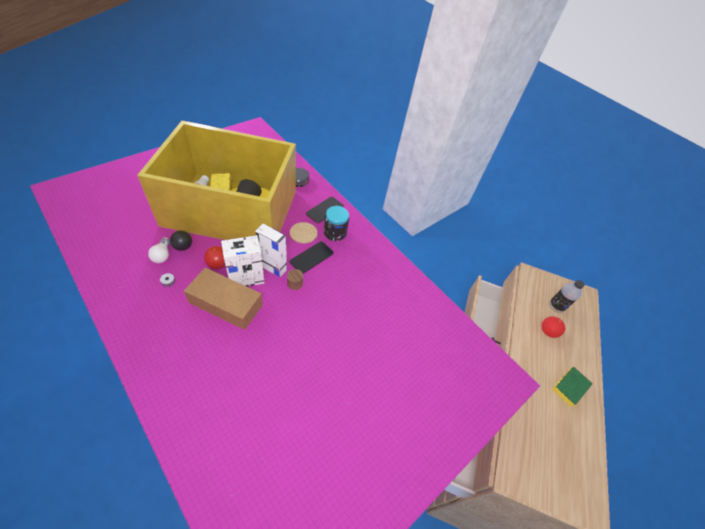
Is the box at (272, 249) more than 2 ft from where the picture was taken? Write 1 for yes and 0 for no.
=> 1
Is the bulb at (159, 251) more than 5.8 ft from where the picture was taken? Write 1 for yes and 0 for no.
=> 0
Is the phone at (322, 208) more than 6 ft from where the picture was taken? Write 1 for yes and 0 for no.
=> 0
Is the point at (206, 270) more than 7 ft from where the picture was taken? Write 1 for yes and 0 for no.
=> 0
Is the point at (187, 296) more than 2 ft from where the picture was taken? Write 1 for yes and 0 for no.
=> 1
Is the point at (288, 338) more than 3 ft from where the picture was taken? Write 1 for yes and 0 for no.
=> 1
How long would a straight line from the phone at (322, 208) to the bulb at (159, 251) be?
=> 1.9 ft.
